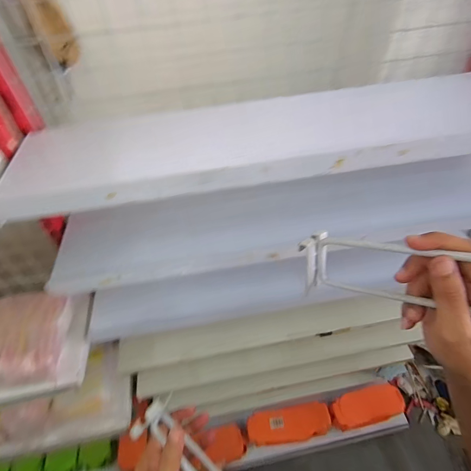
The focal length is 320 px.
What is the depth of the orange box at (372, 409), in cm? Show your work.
Endpoints: (332, 417), (403, 396)
Real span ≈ 28.0 cm
Span in the image = √((403 - 332)² + (417 - 396)²) = 74 px
Depth = focal length · real span / span in the image = 320 · 28.0 / 74 = 121.1 cm
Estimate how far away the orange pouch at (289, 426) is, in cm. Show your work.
Endpoints: (247, 433), (330, 416)
Real span ≈ 32.4 cm
Span in the image = √((330 - 247)² + (433 - 416)²) = 85 px
Depth = focal length · real span / span in the image = 320 · 32.4 / 85 = 122.0 cm
